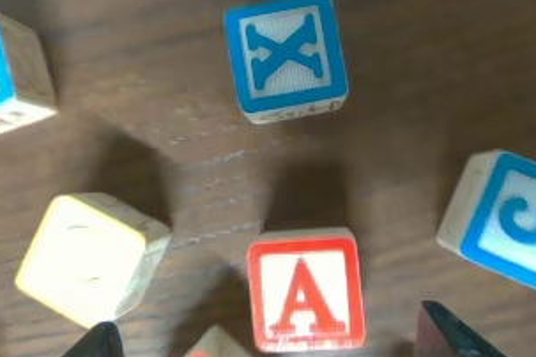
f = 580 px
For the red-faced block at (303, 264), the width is 2.9 cm.
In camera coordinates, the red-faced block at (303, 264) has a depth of 15.4 cm.
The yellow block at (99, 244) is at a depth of 16.1 cm.
